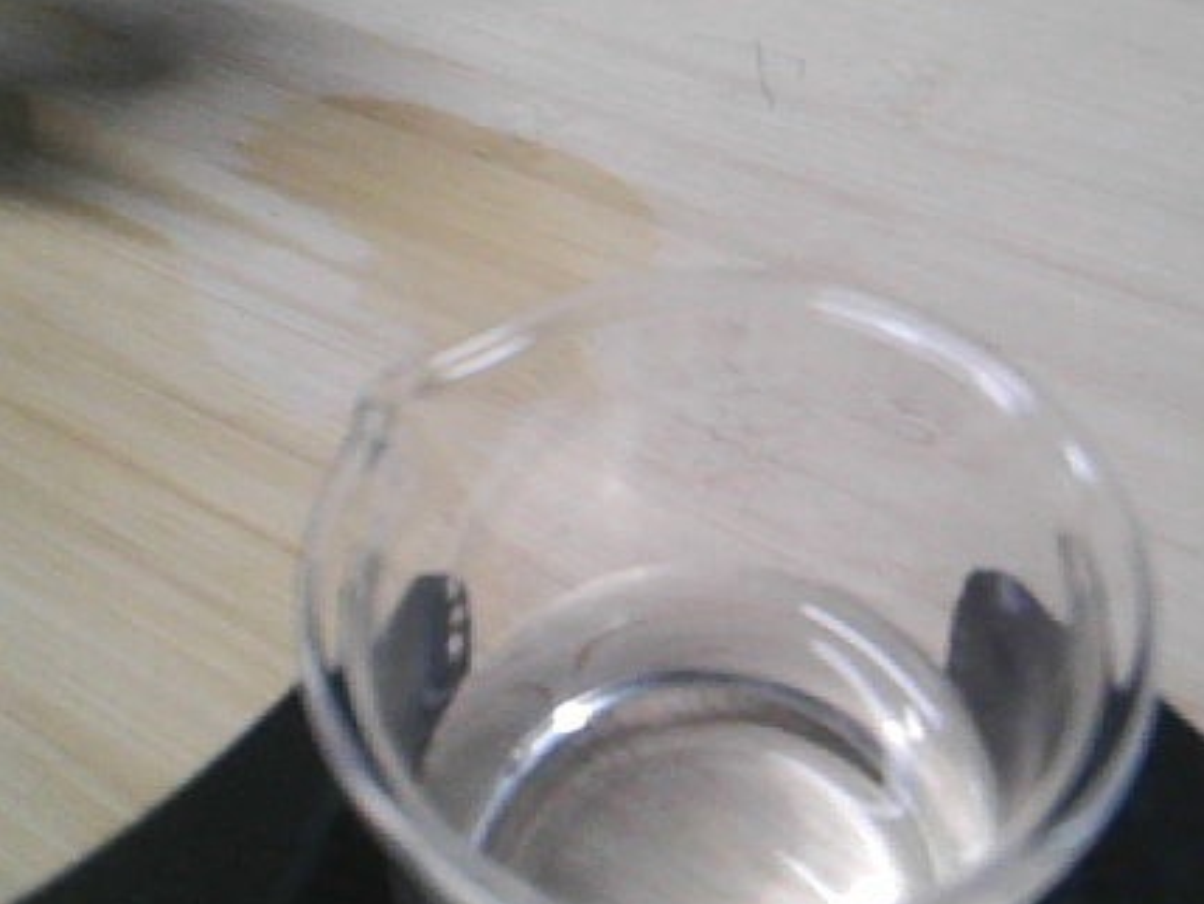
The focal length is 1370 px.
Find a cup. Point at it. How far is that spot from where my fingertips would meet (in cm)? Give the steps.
Where the fingertips would meet: pixel (734, 671), depth ≈ 11.7 cm
Cup: pixel (725, 624), depth ≈ 13.4 cm
Forward = object depth - fingertip depth = 13.4 - 11.7 = 1.7 cm
Right of the fingertips ≈ -0.1 cm
Down from the fingertips ≈ 0.0 cm
Straight-line distance = sqrt(forward^2 + right^2 + down^2) = sqrt(1.7^2 + (-0.1)^2 + 0.0^2) = 1.7 cm
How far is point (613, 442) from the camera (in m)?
0.147
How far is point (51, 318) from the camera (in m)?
0.182
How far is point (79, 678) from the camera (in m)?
0.141
